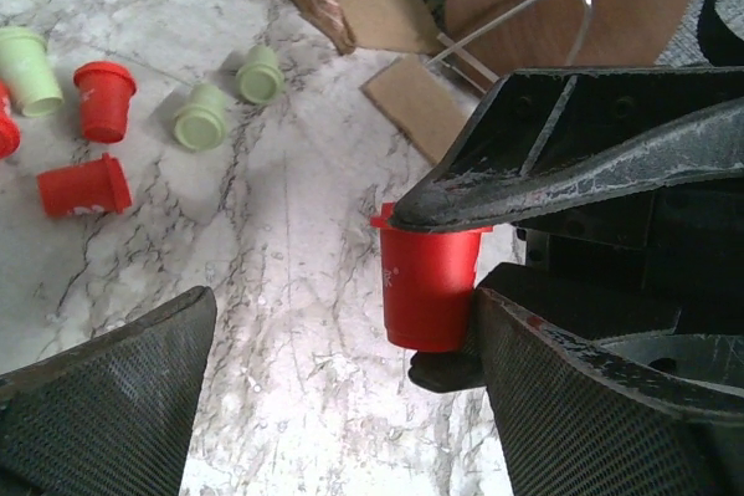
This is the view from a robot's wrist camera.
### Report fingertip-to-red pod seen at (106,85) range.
23.3 cm

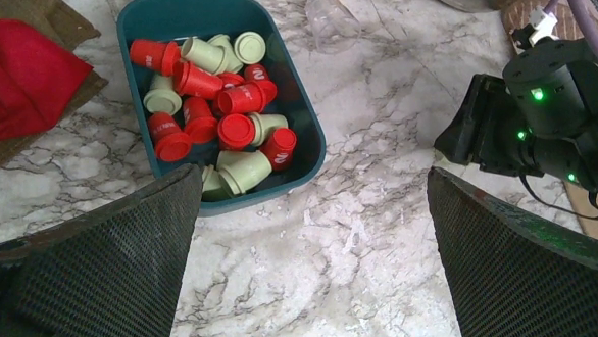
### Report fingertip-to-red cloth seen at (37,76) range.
34.7 cm

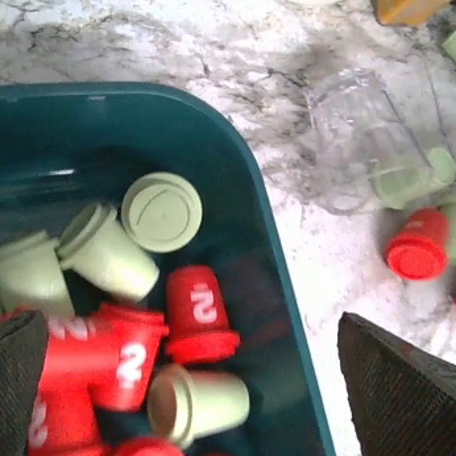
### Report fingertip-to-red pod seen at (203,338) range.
8.8 cm

